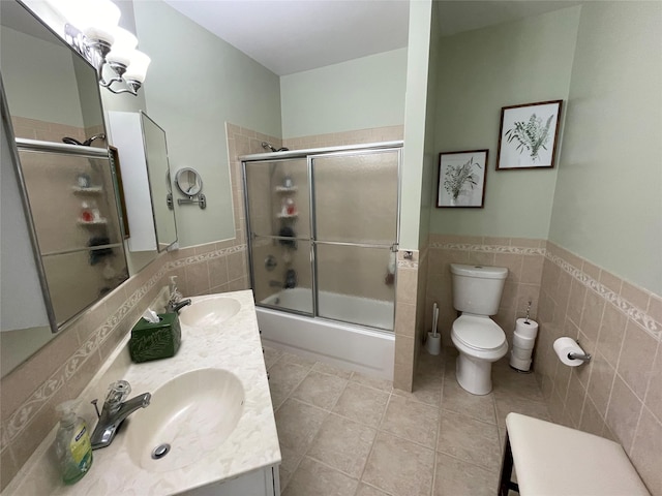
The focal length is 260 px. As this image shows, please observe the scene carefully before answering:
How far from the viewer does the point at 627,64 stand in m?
1.13

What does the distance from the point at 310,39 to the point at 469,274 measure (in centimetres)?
225

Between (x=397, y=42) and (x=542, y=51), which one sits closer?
(x=542, y=51)

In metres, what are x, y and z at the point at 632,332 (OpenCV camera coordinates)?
(1.15, 0.32, 0.98)

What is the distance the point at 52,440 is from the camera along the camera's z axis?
0.63 meters

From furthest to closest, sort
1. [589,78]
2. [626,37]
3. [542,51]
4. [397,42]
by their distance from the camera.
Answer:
[397,42] > [542,51] > [589,78] > [626,37]

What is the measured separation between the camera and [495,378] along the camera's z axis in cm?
196

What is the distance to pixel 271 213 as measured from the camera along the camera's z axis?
241cm

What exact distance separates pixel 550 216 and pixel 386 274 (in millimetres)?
1255

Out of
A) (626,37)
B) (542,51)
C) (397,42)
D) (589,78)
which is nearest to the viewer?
(626,37)

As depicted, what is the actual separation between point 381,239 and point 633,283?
4.28 ft

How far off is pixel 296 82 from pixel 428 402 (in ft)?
10.0

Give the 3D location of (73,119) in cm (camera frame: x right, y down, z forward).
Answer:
(-81, -40, 81)

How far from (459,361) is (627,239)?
1297 millimetres

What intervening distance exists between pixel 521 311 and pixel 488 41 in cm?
206

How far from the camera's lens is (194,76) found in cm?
183

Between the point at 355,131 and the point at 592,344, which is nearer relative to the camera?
the point at 592,344

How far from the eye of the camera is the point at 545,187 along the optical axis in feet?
6.11

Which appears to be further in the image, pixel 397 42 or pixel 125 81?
pixel 397 42

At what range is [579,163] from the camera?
1.50m

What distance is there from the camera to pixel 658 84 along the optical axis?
95cm

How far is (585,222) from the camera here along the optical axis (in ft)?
4.55

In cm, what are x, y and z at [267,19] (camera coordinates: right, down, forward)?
(-45, -161, 181)
